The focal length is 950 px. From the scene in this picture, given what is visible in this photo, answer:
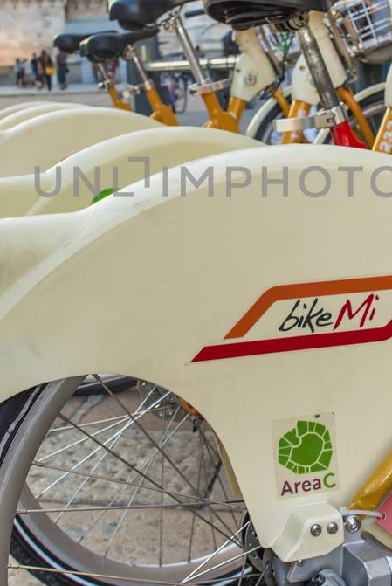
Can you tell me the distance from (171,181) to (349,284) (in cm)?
25

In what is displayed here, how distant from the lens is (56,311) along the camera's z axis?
1082 mm

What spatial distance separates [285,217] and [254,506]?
35 cm

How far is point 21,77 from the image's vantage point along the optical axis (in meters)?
31.4

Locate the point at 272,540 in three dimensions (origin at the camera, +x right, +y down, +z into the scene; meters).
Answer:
(0.09, 0.29, 1.19)

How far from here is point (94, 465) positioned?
221 cm

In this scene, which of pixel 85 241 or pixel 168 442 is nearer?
pixel 85 241

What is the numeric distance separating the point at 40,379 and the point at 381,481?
0.43 metres

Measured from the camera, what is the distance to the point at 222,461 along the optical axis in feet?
4.11

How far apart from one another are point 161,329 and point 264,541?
297 mm

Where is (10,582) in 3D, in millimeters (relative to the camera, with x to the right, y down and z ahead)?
(-383, 593, 2070)

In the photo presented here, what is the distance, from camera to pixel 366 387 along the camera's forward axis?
1.18 meters

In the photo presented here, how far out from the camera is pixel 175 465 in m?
1.65

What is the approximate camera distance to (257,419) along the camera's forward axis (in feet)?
3.80

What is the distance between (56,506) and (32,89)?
2919 centimetres

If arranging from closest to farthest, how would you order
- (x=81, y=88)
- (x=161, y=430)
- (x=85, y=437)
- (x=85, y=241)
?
1. (x=85, y=241)
2. (x=161, y=430)
3. (x=85, y=437)
4. (x=81, y=88)

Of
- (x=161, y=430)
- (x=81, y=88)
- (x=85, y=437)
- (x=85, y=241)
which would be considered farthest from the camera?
(x=81, y=88)

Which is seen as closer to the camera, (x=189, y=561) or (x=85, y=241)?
(x=85, y=241)

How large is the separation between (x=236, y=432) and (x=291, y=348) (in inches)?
4.7

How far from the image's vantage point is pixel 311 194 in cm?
111

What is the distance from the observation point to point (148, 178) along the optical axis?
3.83 ft

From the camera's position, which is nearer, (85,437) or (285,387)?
(285,387)

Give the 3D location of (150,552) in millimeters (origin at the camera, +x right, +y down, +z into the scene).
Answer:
(-94, 542, 2097)
